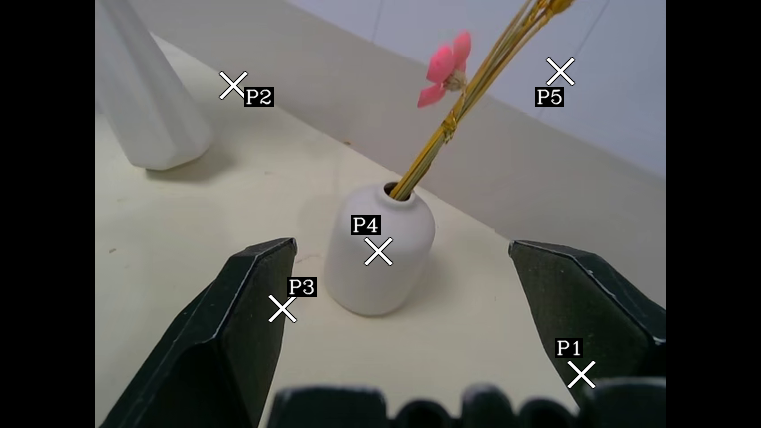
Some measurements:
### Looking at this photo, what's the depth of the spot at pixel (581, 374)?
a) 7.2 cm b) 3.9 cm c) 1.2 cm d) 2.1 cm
a)

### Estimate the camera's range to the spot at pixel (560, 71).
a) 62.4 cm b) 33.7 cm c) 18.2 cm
a)

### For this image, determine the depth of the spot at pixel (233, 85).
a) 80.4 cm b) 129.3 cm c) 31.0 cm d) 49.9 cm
d)

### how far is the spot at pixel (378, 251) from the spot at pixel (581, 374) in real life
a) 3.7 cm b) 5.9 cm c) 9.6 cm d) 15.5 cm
d)

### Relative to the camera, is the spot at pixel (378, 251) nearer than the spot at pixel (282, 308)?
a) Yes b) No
b)

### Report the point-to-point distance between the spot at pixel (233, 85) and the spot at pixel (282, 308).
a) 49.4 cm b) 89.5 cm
a)

